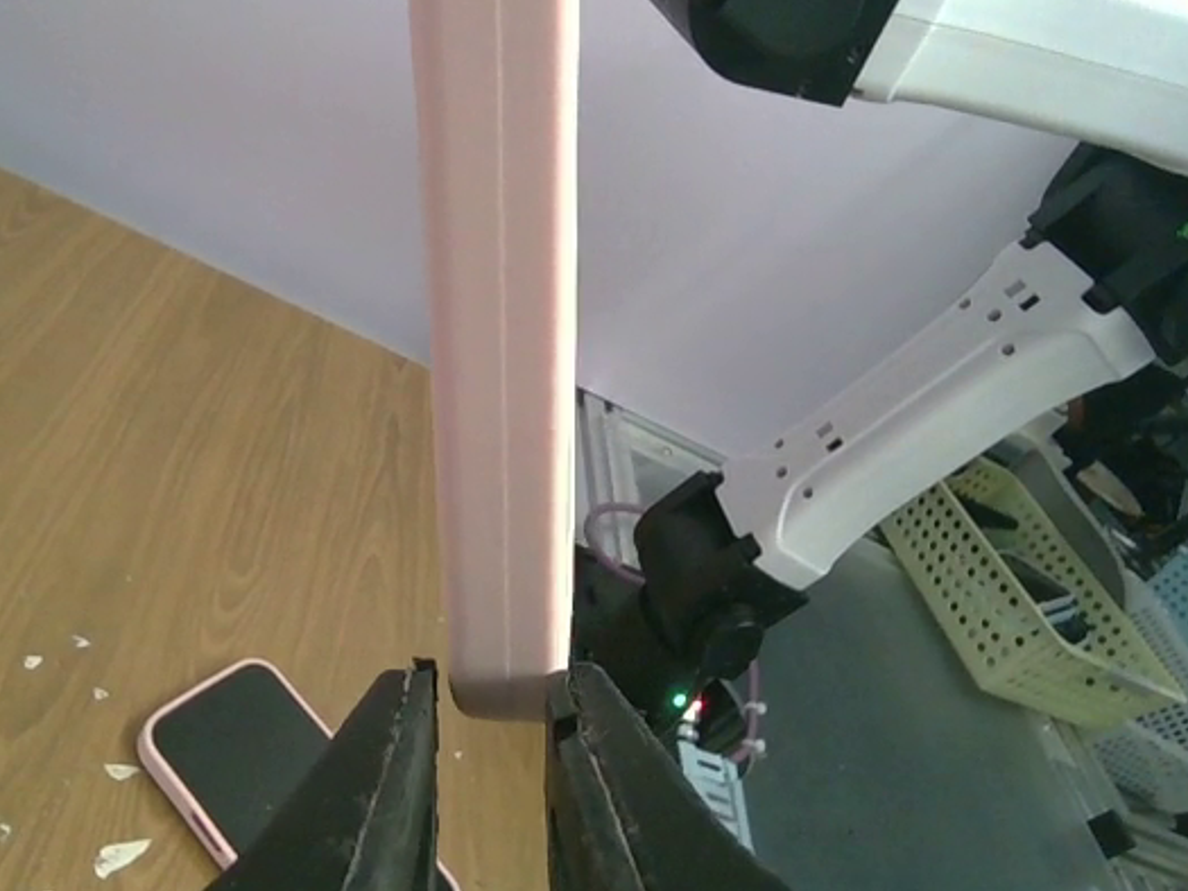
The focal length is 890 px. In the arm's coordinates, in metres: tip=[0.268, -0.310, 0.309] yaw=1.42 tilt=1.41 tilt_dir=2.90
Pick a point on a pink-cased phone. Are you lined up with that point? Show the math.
Pink-cased phone: pixel (155, 760)
Spot straight below the gripper: (487, 720)
Offset right in the picture ~ 0.000 m
Offset up in the picture ~ 0.152 m (measured parallel to the ground, though from here the point appears below the landing spot)
Picture right, in the arm's axes = (cos(yaw), sin(yaw)) = (cos(1.42), sin(1.42)) = (0.150, 0.989)
Picture up, in the arm's axes = (-sin(yaw), cos(yaw)) = (-0.989, 0.150)
Move = offset right * picture right + offset up * picture up = 0.000 * (0.150, 0.989) + 0.152 * (-0.989, 0.150) = (-0.150, 0.023) m
New position = tip + move = (0.268, -0.310) + (-0.150, 0.023) = (0.118, -0.287) m
Distance to move = sqrt((-0.150)**2 + 0.023**2) = 0.152 m
Lined up (within 0.02 m)? 0.152 >= 0.02, so no
